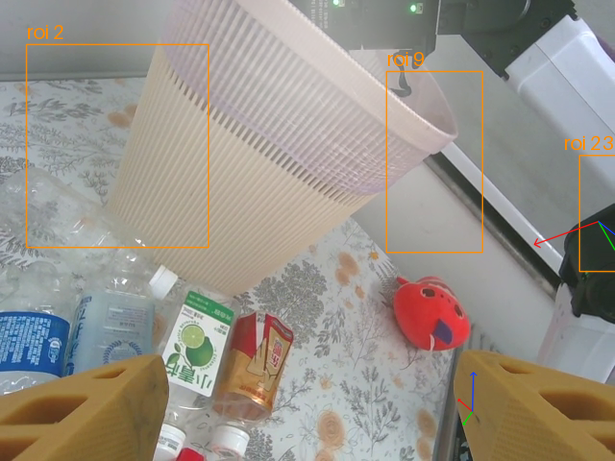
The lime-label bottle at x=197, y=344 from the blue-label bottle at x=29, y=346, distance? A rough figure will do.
13 centimetres.
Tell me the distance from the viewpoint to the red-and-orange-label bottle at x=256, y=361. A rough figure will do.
35 centimetres.
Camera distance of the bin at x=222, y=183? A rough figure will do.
31 centimetres.
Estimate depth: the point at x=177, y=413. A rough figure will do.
31 centimetres.
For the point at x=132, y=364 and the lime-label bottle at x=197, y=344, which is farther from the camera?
The lime-label bottle at x=197, y=344.
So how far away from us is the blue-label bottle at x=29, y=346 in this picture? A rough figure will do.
25 centimetres.
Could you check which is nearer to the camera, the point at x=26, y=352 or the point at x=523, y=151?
The point at x=26, y=352.
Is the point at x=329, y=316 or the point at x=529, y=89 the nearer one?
The point at x=529, y=89.
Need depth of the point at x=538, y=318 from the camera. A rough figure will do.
79 centimetres.
